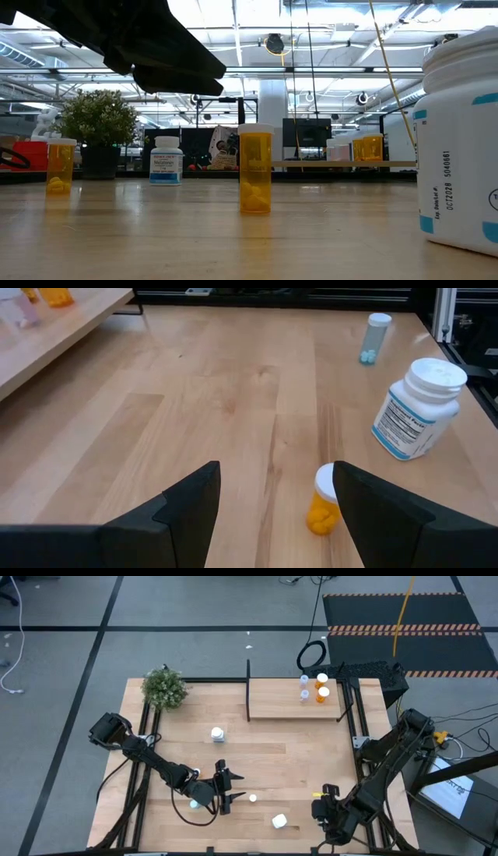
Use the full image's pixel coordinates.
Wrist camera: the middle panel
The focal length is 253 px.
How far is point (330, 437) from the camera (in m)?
0.26
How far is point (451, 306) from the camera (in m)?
0.38
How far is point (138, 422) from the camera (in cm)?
28.2
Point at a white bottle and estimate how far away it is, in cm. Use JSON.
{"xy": [417, 409], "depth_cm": 20.0}
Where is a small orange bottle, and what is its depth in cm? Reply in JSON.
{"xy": [322, 504], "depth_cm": 16.3}
